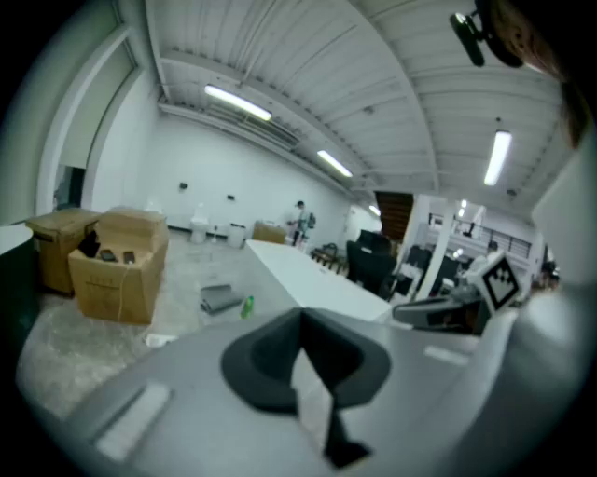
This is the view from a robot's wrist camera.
### Which sits further from the lens, the spot at (242, 142) or the mat @ (219, 299)?
the spot at (242, 142)

### The spot at (242, 239) closer than the spot at (294, 226)?
yes

### The spot at (280, 234) and the mat @ (219, 299): distance? (Unit: cm) Roughly is fine.
229 cm

